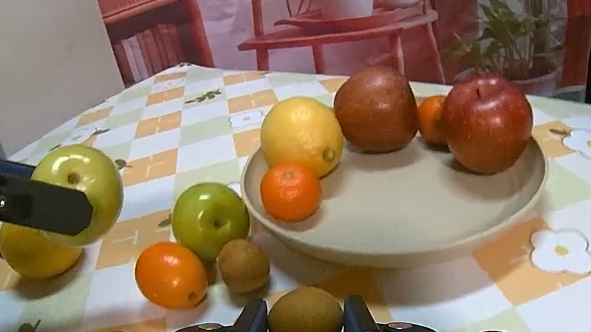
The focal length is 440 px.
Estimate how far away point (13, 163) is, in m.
0.180
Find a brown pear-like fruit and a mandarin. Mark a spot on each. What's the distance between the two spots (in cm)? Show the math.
Brown pear-like fruit: at (376, 109), depth ≈ 28.4 cm
Mandarin: at (291, 192), depth ≈ 25.3 cm
Difference in the image plane ≈ 7.9 cm
Depth difference = 28.4 - 25.3 = 3.1 cm
Total distance = √(difference in the image plane² + depth difference²) = √(7.9² + 3.1²) = 8.5 cm
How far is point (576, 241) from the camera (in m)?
0.209
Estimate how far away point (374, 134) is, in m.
0.292
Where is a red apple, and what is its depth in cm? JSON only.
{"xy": [488, 131], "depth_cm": 23.6}
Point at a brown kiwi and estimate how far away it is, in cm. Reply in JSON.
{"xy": [305, 320], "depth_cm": 13.9}
